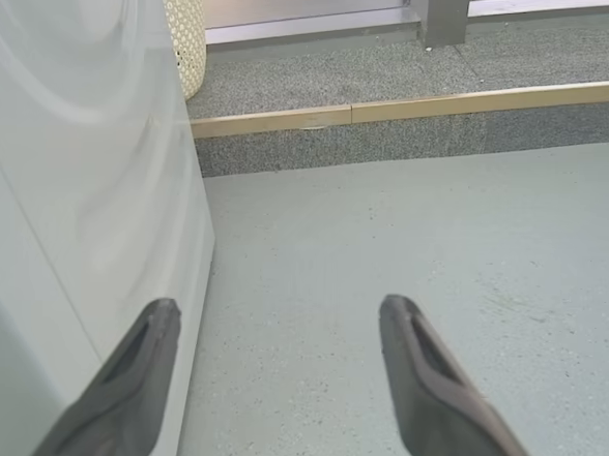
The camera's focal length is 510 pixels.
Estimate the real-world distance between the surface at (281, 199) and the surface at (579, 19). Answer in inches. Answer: 31.2 inches
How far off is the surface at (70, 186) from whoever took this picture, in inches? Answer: 13.4 inches
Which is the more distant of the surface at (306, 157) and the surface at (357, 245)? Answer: the surface at (306, 157)
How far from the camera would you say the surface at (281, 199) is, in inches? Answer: 36.6 inches
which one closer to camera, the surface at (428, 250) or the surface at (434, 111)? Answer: the surface at (428, 250)
